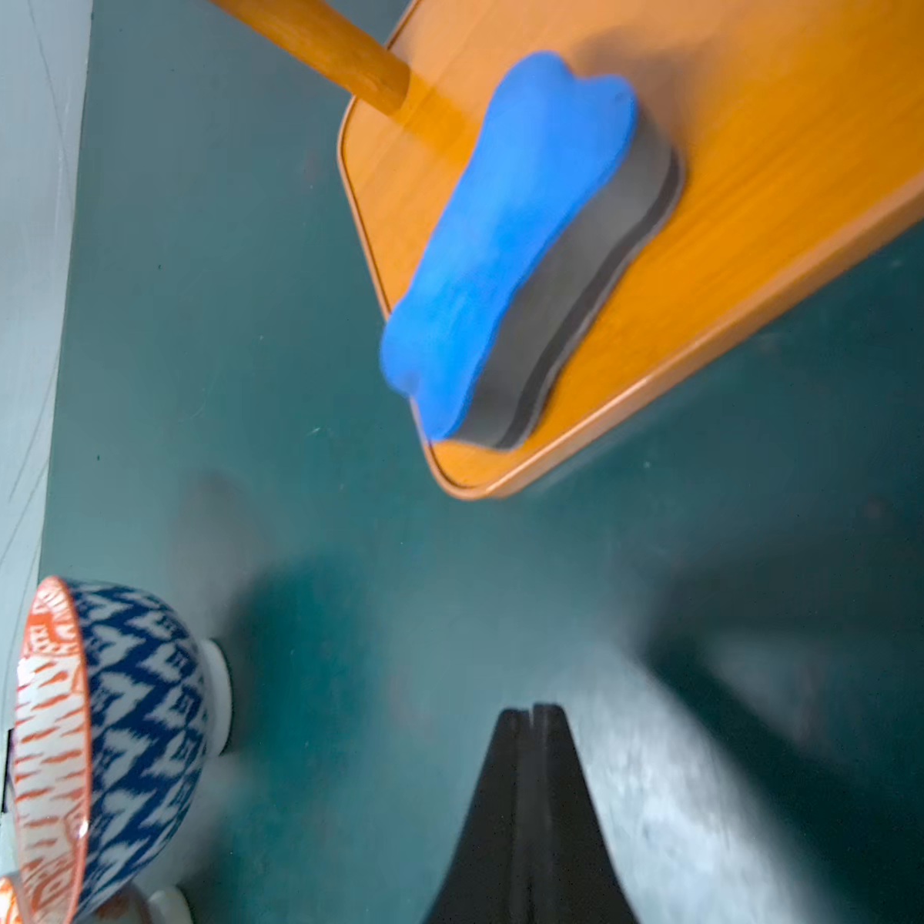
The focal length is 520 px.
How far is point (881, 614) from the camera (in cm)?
8.6
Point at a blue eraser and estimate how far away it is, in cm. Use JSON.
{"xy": [572, 178], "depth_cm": 9.2}
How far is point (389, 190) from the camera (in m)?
0.167
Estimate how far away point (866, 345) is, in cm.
8.9
